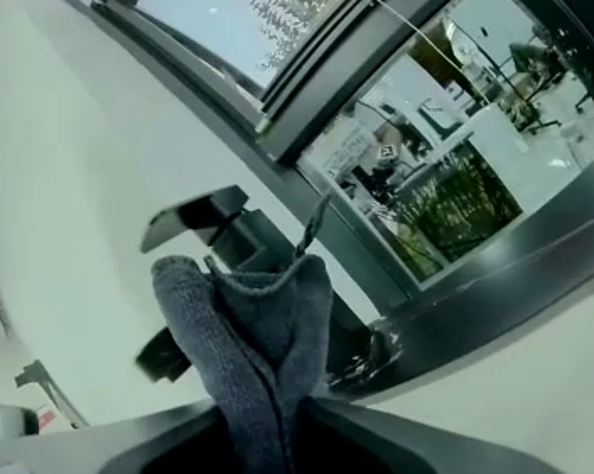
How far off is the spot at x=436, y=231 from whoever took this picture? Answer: Estimated at 66.6 centimetres.
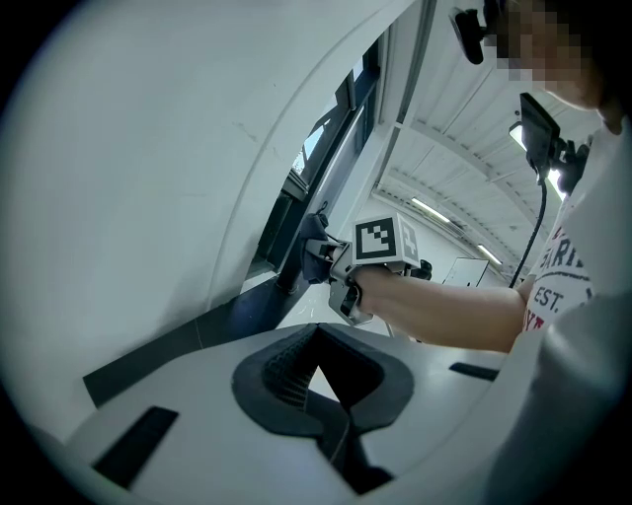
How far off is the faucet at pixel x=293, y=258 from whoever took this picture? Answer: Estimated at 36.2 centimetres.
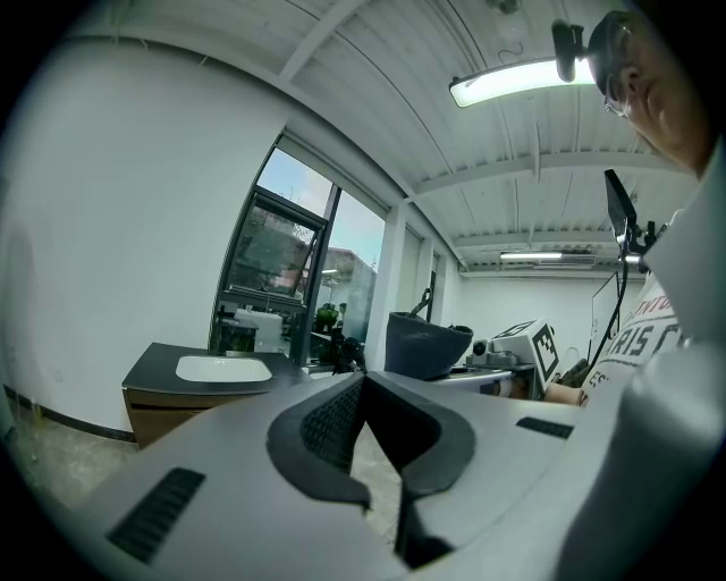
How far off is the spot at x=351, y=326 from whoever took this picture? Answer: Estimated at 212.1 centimetres.
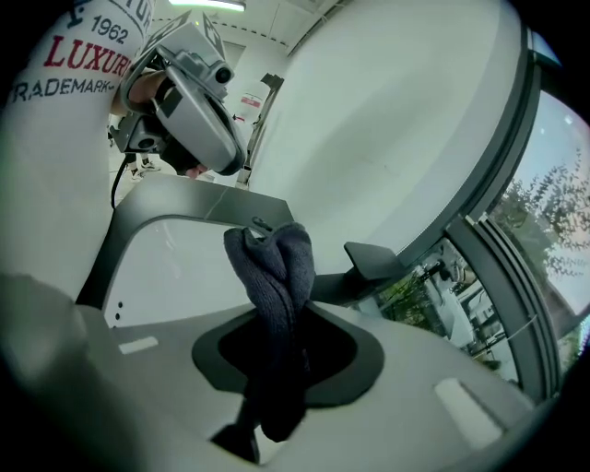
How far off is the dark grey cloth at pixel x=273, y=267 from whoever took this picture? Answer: Estimated at 9.6 centimetres.
